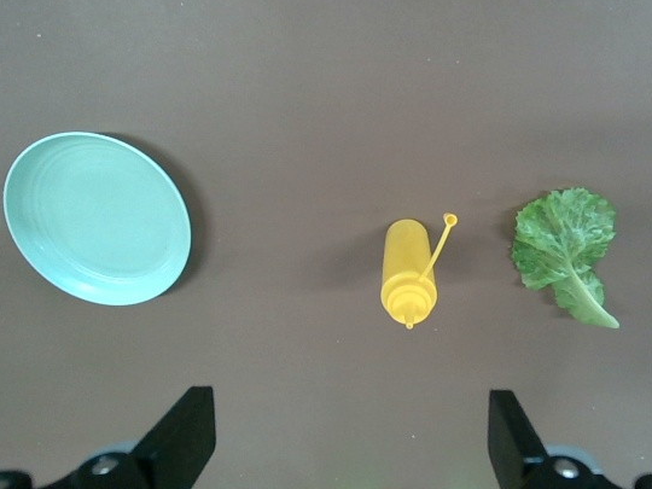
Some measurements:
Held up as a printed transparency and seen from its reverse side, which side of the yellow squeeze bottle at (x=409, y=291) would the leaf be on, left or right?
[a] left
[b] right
a
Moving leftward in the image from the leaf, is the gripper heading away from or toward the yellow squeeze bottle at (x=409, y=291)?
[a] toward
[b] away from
a
